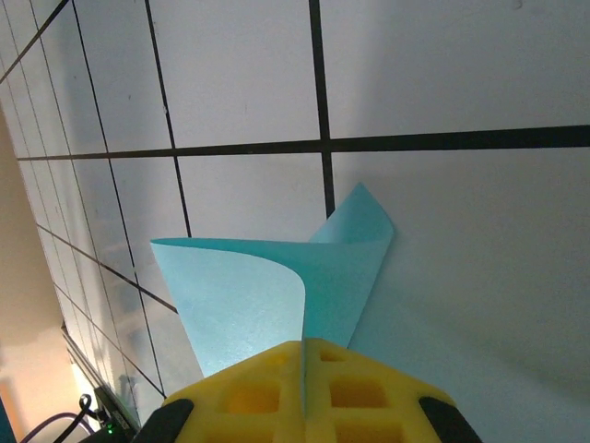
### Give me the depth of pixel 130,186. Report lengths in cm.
23.7cm.

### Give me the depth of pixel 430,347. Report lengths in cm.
10.3cm.

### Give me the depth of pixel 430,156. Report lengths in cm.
8.9cm.

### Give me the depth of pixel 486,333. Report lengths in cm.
9.0cm.

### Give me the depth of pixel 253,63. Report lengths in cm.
12.4cm.

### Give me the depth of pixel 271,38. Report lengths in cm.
11.5cm.

